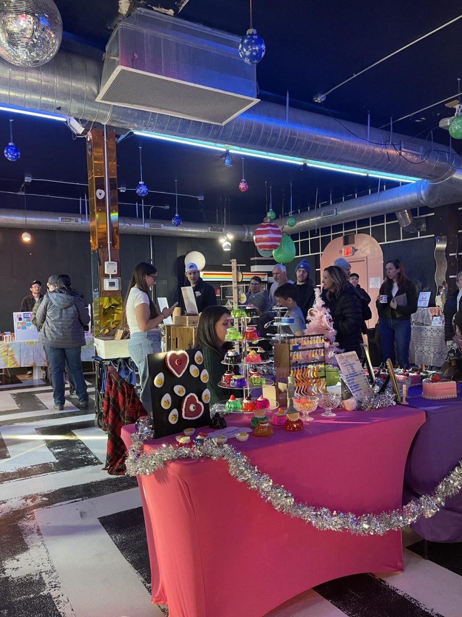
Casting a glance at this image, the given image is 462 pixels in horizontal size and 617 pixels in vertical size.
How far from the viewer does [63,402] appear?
5.32 m

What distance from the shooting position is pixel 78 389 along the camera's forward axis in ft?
18.0

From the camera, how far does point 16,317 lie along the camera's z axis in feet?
23.4

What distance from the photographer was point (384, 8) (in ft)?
12.1

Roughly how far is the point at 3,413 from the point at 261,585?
4.62 meters

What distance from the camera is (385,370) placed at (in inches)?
108

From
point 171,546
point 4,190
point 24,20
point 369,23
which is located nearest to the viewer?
point 171,546

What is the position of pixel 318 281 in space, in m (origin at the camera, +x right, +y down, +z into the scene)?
(2.41, -0.75, 12.11)

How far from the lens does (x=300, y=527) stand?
168cm

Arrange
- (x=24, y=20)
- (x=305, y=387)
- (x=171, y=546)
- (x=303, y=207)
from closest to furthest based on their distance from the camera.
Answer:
(x=171, y=546) < (x=305, y=387) < (x=24, y=20) < (x=303, y=207)

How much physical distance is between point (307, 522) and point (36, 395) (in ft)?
18.2

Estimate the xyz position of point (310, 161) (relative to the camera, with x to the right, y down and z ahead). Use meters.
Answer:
(1.27, -2.36, 7.01)

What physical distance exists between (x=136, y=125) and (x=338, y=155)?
2496 millimetres

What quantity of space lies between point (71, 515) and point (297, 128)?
4.30 metres

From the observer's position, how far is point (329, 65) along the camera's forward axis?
4.58 meters

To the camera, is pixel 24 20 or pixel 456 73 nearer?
pixel 24 20

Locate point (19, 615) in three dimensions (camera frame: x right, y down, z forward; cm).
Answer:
(-85, 123, 175)

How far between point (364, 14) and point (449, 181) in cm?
368

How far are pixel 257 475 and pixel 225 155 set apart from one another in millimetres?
6166

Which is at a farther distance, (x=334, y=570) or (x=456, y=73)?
(x=456, y=73)

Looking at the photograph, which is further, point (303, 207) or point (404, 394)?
point (303, 207)

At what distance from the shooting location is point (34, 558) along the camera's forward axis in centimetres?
216

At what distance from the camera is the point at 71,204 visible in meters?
10.4
